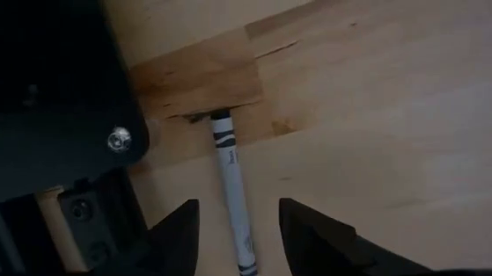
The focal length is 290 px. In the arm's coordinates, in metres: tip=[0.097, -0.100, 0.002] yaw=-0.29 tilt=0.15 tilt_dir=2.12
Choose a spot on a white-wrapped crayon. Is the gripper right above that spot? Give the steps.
White-wrapped crayon: pixel (232, 198)
Where the gripper would land: (244, 192)
Gap right in the picture ≈ -0.005 m
Gap up in the picture ≈ -0.003 m
Picture right, in the arm's axes = (cos(yaw), sin(yaw)) = (cos(-0.29), sin(-0.29)) = (0.958, -0.286)
Picture up, in the arm's axes = (-sin(yaw), cos(yaw)) = (0.286, 0.958)
Move = gap right × picture right + gap up × picture up = -0.005 × (0.958, -0.286) + (-0.003) × (0.286, 0.958) = (-0.006, -0.001) m
Goal = tip + move = (0.097, -0.100) + (-0.006, -0.001) = (0.091, -0.101) m
Length of the move = √((-0.006)² + (-0.001)²) = 0.006 m
Lined up (within 0.02 m)? 0.006 < 0.02, so yes
